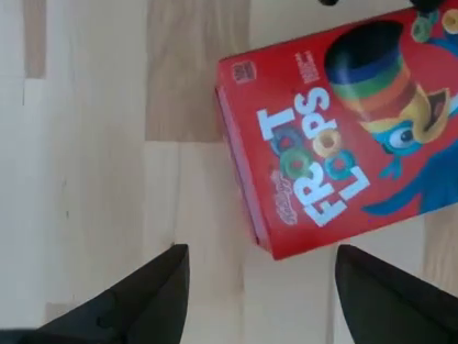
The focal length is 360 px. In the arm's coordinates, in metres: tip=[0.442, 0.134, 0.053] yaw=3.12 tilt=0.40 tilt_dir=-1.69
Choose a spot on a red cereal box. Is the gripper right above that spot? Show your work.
Red cereal box: at (394, 114)
Going straight down, the gripper lands at: (247, 246)
Error right in the image ≈ 0.049 m
Error up in the image ≈ 0.050 m
Image right, in the arm's axes = (cos(yaw), sin(yaw)) = (cos(3.12), sin(3.12)) = (-1.000, 0.022)
Image up, in the arm's axes = (-sin(yaw), cos(yaw)) = (-0.022, -1.000)
Move = error right · image right + error up · image up = 0.049 · (-1.000, 0.022) + 0.050 · (-0.022, -1.000) = (-0.050, -0.049) m
Target = tip + move = (0.442, 0.134) + (-0.050, -0.049) = (0.392, 0.085) m
Length of the move = √((-0.050)² + (-0.049)²) = 0.070 m
Lined up (within 0.02 m)? 0.070 ≥ 0.02, so no
